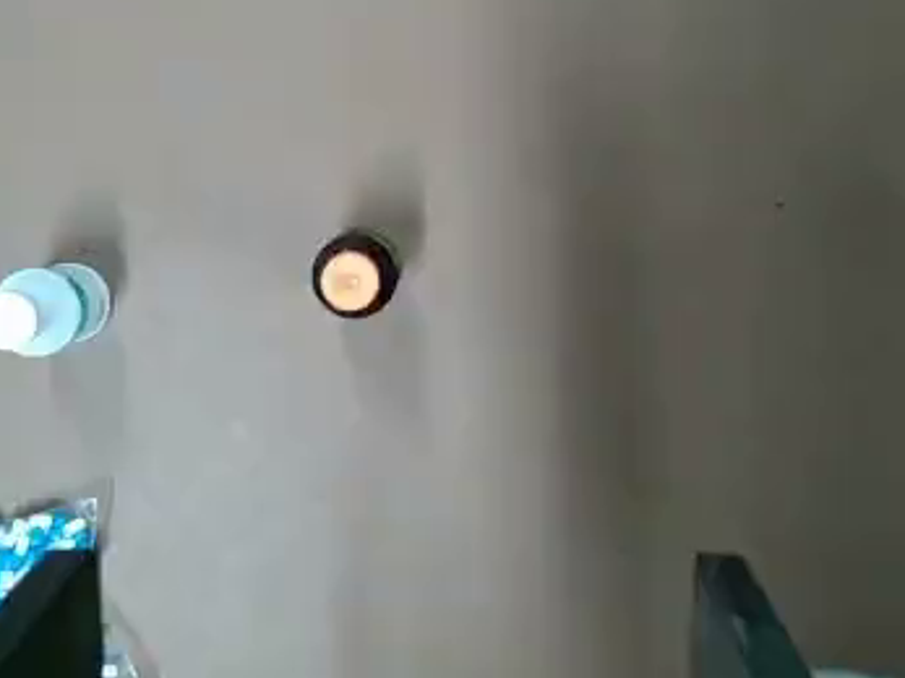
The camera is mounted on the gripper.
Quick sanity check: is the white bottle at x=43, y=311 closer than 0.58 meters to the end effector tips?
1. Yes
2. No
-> 1
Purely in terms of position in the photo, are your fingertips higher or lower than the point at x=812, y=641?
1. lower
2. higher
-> 2
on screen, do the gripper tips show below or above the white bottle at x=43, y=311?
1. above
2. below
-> 2
